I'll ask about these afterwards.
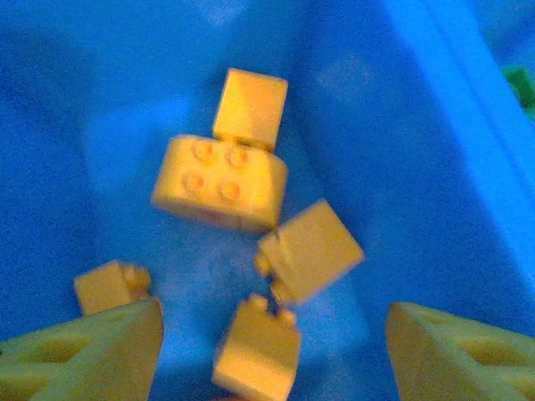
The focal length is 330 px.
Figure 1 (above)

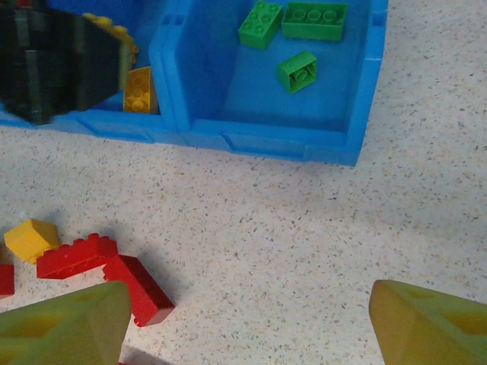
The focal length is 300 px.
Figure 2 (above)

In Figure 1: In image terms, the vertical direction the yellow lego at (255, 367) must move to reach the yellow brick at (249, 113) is up.
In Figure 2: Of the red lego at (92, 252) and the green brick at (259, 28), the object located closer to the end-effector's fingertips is the red lego.
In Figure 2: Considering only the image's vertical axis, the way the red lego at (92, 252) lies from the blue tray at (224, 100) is down.
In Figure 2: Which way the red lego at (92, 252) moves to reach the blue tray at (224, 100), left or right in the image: right.
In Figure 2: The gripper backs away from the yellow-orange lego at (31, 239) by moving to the right.
